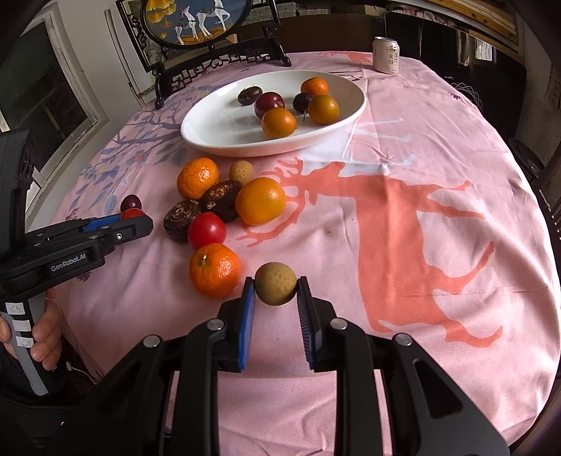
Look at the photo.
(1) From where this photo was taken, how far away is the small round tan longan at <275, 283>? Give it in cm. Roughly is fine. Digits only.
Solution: 11
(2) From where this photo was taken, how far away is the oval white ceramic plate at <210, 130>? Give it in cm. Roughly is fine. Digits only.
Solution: 28
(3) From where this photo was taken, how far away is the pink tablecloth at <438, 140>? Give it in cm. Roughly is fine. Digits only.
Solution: 20
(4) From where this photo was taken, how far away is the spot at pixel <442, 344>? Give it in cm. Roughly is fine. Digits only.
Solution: 9
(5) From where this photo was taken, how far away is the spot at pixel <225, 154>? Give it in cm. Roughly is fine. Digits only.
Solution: 21
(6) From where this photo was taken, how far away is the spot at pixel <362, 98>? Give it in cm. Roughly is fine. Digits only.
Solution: 22
